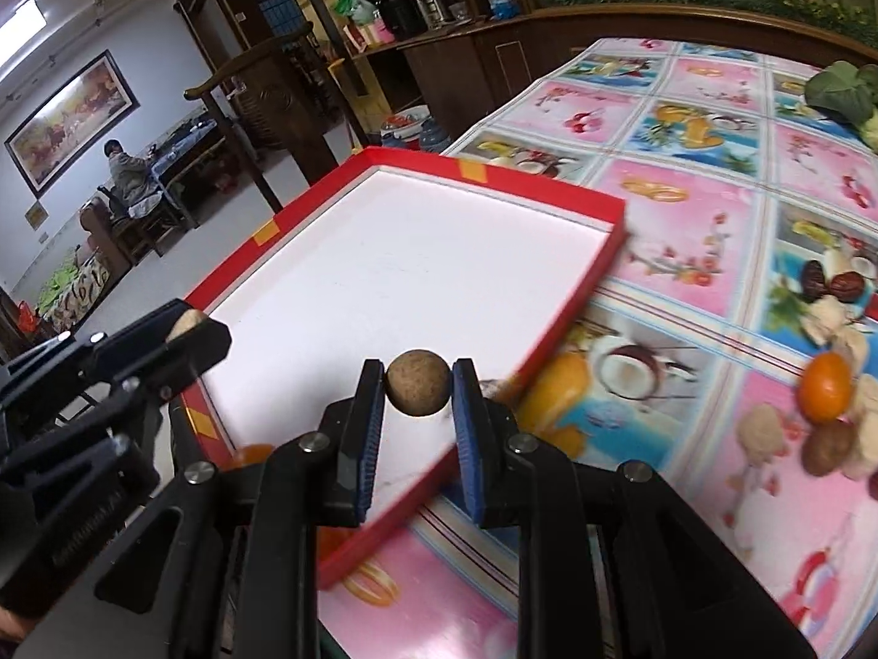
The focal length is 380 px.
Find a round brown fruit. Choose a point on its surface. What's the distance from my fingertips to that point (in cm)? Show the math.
Where the fingertips would meet: at (418, 381), depth: about 12.9 cm
Round brown fruit: at (419, 384), depth: about 10.9 cm
Forward = object depth - fingertip depth = 10.9 - 12.9 = -2.0 cm
Right of the fingertips: about 0.0 cm
Down from the fingertips: about -0.5 cm
Straight-line distance = sqrt(forward^2 + right^2 + down^2) = sqrt((-2.0)^2 + 0.0^2 + (-0.5)^2) = 2.1 cm
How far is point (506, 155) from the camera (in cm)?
32.8
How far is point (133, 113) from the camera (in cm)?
345.4
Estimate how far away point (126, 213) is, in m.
3.114
